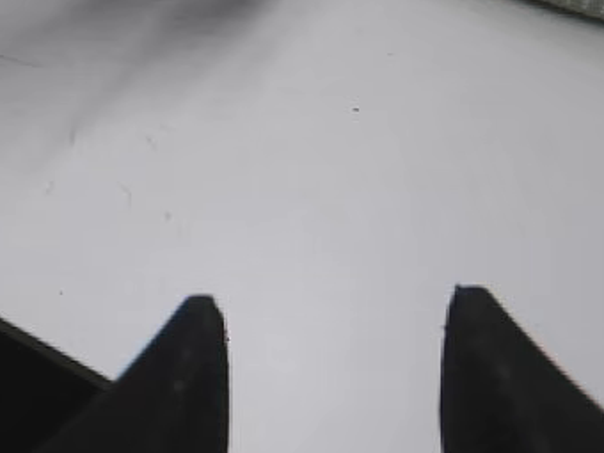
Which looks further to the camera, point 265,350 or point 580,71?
point 580,71

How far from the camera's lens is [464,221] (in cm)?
40.6

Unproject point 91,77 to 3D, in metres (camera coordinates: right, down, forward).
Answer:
(-0.110, -0.078, 0.459)

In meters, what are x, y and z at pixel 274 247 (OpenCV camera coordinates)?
(-0.012, 0.010, 0.397)

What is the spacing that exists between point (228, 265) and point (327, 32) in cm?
16.0

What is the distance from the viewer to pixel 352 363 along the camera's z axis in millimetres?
365

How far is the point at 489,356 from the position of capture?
0.321 ft

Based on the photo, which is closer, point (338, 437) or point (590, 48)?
point (338, 437)

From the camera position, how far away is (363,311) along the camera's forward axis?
0.379 metres

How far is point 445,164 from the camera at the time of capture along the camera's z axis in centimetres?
42.6

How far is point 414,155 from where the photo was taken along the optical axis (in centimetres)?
42.9

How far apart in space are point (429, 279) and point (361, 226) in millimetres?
41

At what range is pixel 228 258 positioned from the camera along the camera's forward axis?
39.4cm

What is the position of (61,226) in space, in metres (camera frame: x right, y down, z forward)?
(-0.109, 0.000, 0.405)

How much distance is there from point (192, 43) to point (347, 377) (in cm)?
21.2

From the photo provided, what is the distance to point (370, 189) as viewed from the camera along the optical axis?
16.38 inches

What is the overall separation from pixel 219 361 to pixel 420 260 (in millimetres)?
291

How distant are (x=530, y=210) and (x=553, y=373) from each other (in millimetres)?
326

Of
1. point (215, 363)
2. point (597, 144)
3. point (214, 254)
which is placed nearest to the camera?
point (215, 363)

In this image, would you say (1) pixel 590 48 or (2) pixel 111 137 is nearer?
(2) pixel 111 137

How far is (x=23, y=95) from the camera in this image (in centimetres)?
45.1

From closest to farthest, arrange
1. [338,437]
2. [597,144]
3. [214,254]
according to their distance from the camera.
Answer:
1. [338,437]
2. [214,254]
3. [597,144]

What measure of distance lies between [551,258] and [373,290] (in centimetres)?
8.4
